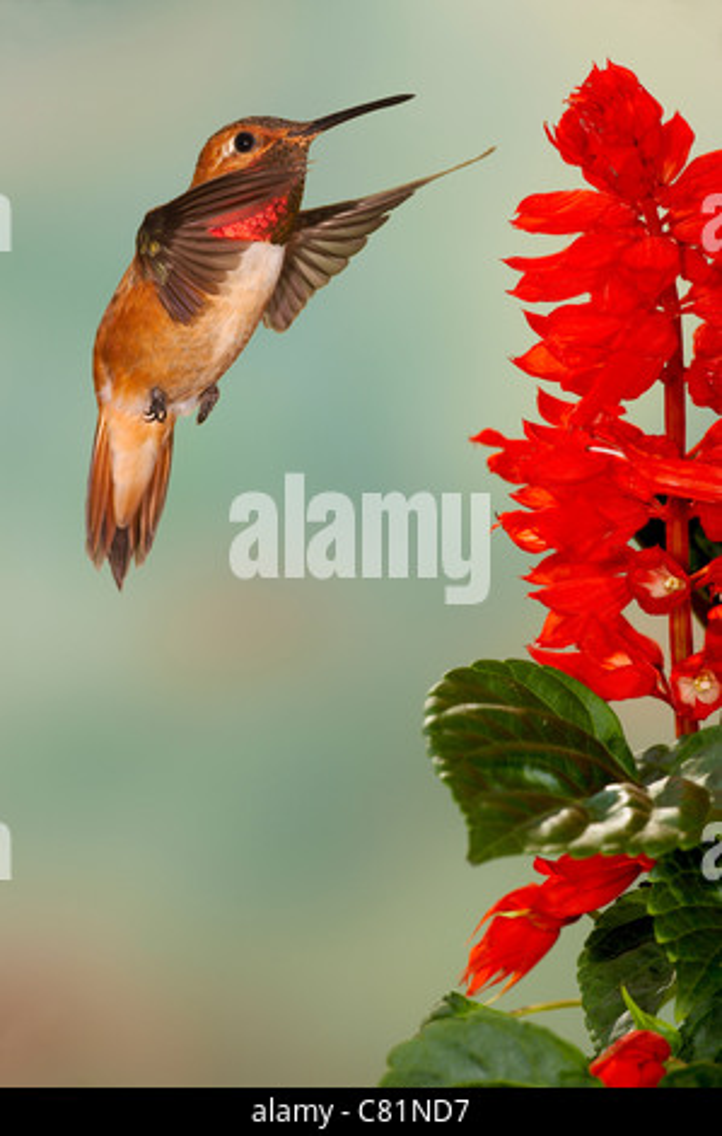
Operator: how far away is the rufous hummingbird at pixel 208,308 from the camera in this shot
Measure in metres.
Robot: 0.302
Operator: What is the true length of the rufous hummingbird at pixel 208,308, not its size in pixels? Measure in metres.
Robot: 0.074
